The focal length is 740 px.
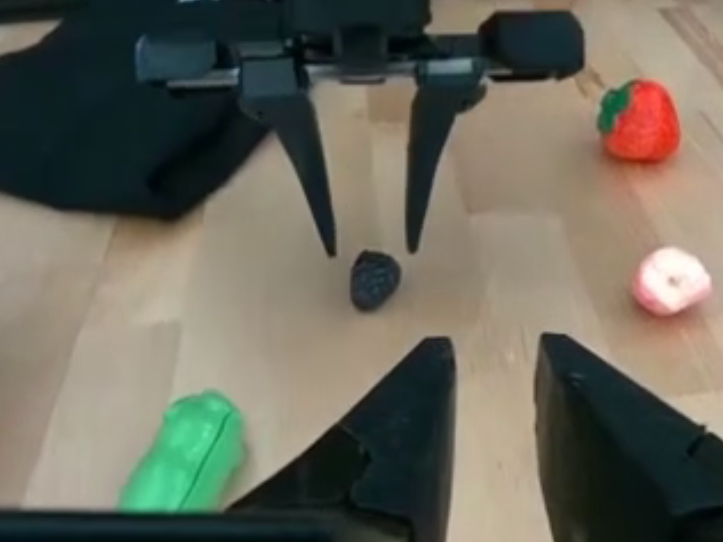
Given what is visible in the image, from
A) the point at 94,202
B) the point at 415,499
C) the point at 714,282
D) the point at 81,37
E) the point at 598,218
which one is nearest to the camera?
the point at 415,499

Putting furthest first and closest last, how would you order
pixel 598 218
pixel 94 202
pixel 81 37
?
pixel 81 37, pixel 94 202, pixel 598 218

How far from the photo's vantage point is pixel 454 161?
0.426m

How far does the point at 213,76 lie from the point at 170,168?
0.116m

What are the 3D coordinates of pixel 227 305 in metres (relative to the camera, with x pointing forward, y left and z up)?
(0.355, 0.061, -0.016)

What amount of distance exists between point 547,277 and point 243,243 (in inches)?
6.10

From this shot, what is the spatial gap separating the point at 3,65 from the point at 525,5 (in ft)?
1.274

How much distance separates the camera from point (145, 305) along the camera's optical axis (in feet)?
1.181

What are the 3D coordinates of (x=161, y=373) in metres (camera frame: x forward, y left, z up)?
(0.327, 0.084, -0.043)

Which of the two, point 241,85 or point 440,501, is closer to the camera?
point 440,501

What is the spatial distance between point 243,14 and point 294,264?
24.7cm

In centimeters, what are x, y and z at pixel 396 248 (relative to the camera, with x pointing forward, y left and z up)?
(37.6, -1.9, 1.2)

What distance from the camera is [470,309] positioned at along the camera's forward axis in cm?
33.9

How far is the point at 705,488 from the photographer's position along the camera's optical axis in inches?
2.43

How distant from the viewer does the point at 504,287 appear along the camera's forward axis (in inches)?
13.66

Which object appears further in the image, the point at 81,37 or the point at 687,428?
the point at 81,37

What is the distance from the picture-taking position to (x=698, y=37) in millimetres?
519

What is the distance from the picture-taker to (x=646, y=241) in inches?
14.22

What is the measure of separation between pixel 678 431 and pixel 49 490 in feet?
0.885

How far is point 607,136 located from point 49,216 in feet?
1.023

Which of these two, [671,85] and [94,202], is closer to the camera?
[94,202]

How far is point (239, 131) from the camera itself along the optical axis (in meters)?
0.452

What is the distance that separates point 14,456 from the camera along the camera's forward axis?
0.303 m
